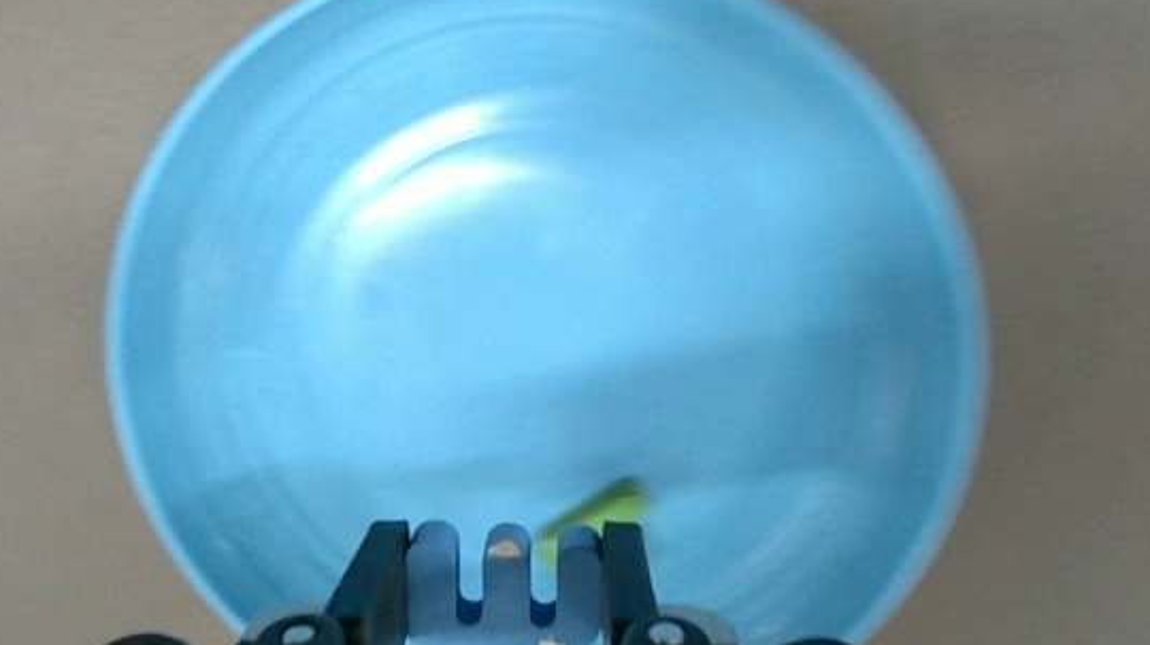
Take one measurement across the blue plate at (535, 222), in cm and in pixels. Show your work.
Actual span ≈ 19.3 cm
Opposite edges: (115, 264), (982, 317)
Span in pixels = √((982 − 115)² + (317 − 264)²) = 869 px
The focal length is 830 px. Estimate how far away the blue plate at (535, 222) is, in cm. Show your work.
Depth = focal length × actual span / span in pixels = 830 × 19.3 / 869 = 18.4 cm
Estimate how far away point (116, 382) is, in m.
0.194
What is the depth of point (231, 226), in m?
0.199
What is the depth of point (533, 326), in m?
0.207
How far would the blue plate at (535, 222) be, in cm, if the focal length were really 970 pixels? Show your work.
Depth = focal length × actual span / span in pixels = 970 × 19.3 / 869 = 21.5 cm
